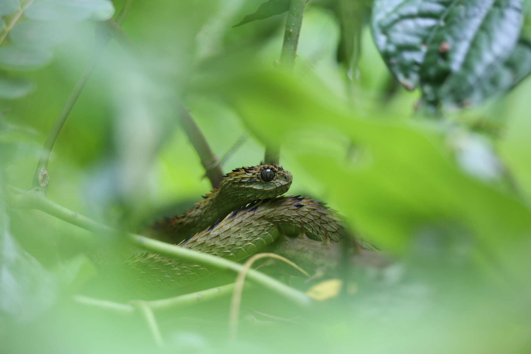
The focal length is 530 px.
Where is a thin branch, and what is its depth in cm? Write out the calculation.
Location: (148, 243)
Endpoints: (8, 190), (309, 301)
Span in the image = sqrt((309 - 8)^2 + (301 - 190)^2) = 321 px
True span ≈ 10.0 cm
Depth = focal length * true span / span in the image = 530 * 10.0 / 321 = 16.5 cm
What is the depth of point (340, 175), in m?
0.109
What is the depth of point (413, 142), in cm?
10.4
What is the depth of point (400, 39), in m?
0.207
